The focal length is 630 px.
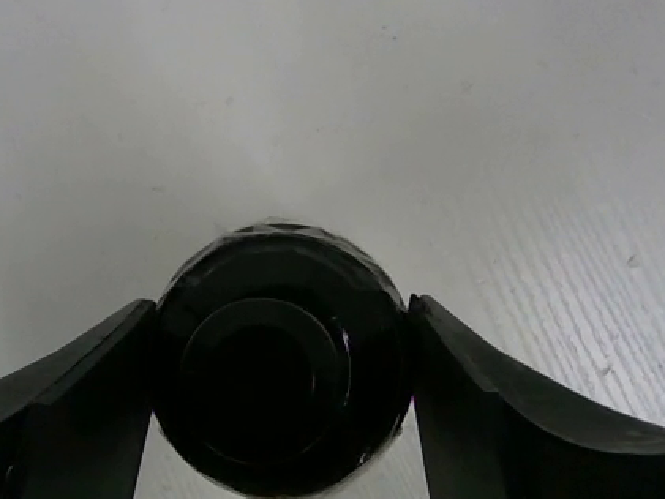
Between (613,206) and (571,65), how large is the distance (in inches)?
2.16

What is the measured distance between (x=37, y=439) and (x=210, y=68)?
0.191 m

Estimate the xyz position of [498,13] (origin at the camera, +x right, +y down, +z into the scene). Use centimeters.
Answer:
(6.3, -9.0, 23.8)

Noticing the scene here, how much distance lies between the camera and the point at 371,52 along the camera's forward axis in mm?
240

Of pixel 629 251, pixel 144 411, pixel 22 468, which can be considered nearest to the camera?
pixel 22 468

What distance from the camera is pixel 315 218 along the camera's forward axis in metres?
0.238

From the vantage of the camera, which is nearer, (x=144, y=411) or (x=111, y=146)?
(x=144, y=411)

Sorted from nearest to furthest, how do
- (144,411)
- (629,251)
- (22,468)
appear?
1. (22,468)
2. (144,411)
3. (629,251)

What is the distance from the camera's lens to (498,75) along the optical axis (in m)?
0.237

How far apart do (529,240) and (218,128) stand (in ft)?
0.412

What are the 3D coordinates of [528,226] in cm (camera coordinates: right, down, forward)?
(7.2, -0.9, 23.3)

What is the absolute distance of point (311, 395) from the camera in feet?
0.374

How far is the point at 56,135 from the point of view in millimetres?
247

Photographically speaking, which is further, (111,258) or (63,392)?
(111,258)

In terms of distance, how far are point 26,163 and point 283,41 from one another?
115mm

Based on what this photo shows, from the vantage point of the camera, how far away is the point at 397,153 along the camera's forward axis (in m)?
0.237

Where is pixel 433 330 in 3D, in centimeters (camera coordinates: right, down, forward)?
(1.9, 1.6, 12.1)

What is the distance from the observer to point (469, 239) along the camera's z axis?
234mm

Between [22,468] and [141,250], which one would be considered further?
[141,250]

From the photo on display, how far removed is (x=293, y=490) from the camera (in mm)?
121

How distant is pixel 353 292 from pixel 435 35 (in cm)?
15.2

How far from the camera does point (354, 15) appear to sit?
0.793ft

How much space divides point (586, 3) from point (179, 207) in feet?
0.571
